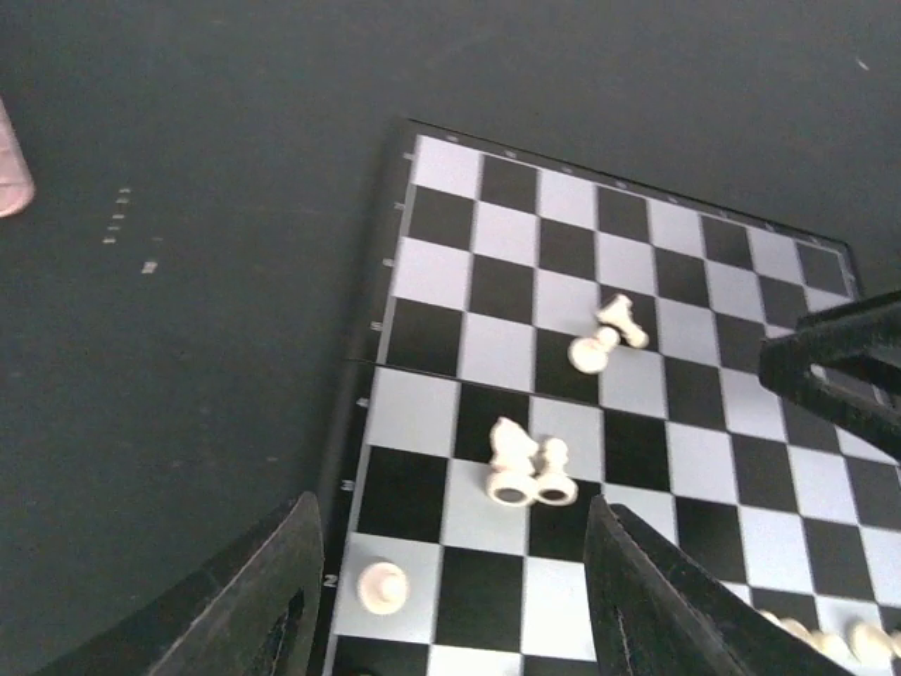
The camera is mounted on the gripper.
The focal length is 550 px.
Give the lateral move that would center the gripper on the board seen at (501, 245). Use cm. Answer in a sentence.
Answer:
Measured left/right from the fingertips, the board sits 2.0 cm right.
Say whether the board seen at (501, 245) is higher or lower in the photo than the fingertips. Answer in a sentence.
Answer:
The board seen at (501, 245) is higher in the photo.
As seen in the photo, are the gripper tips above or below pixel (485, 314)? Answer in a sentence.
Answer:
In the photo, the gripper tips are below pixel (485, 314).
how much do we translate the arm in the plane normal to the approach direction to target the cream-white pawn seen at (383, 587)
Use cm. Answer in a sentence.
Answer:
In the plane perpendicular to the gripper's axis, the tool must move to align with the cream-white pawn seen at (383, 587) by 2.4 cm left and 7.9 cm down.
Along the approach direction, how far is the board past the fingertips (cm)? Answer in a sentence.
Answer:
Along the tool axis, the board sits beyond the tool tip by 18.2 cm.
